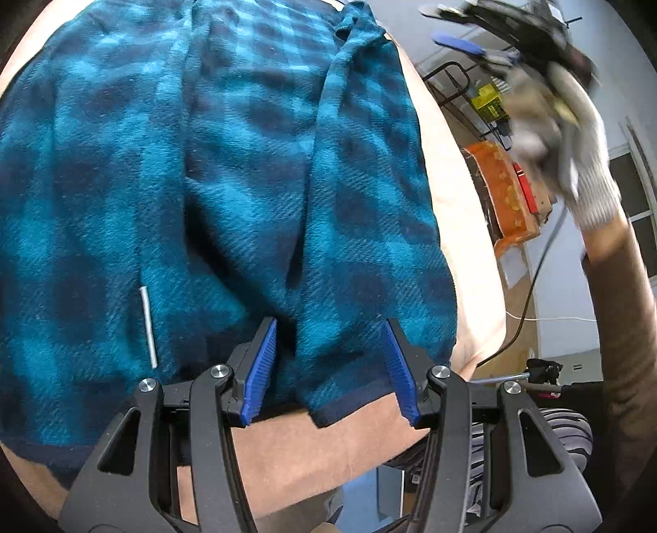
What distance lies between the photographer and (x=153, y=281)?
3.21 inches

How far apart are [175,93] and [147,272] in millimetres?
99

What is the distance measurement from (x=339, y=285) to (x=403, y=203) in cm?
9.5

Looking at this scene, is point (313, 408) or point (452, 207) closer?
point (313, 408)

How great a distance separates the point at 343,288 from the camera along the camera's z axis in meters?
0.133

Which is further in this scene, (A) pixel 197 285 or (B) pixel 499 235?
(B) pixel 499 235

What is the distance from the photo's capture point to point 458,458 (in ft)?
0.134

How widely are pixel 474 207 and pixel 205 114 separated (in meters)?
0.463

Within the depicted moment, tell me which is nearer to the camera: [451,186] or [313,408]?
[313,408]

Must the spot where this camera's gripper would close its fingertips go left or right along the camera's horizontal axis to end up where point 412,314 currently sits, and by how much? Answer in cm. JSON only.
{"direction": "right", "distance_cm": 5.3}

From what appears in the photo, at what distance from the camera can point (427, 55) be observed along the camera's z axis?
62.71 inches

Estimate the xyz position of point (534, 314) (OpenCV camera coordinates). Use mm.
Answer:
(2338, 617, 2146)

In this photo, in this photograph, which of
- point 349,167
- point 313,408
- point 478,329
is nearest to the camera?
point 313,408

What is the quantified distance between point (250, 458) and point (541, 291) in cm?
317.3

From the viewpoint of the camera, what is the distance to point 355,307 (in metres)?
0.132

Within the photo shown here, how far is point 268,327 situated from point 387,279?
3.09 inches

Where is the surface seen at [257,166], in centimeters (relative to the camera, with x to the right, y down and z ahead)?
(-4.3, -5.7, 14.2)

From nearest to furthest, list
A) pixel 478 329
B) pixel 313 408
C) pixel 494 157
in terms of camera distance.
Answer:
pixel 313 408, pixel 478 329, pixel 494 157

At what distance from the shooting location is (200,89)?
4.95 inches

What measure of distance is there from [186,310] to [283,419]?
8.8 centimetres

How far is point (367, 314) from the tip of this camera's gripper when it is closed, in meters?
0.022

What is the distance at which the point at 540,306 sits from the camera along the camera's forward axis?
6.936 feet

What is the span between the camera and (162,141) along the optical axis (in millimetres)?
91

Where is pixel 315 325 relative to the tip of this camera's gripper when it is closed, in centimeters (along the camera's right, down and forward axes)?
(-0.7, -0.3, -1.2)

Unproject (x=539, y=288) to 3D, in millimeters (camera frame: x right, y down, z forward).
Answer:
(2381, 321, 2137)

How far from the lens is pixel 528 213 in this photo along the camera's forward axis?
1.449 meters

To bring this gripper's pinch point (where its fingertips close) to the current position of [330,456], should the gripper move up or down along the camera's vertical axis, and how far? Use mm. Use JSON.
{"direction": "down", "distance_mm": 102}
